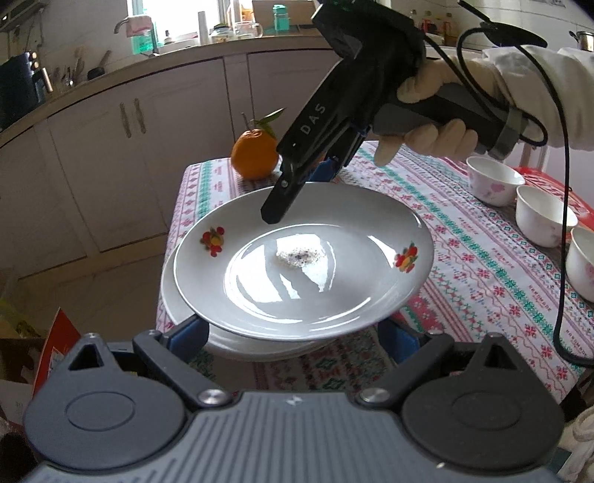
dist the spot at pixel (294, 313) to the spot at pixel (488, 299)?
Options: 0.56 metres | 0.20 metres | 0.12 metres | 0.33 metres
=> 0.20 metres
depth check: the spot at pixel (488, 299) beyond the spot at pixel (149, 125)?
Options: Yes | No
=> No
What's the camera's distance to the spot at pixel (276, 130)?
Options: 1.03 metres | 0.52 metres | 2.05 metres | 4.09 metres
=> 1.03 metres
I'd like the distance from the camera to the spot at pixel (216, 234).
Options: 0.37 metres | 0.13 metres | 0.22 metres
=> 0.22 metres
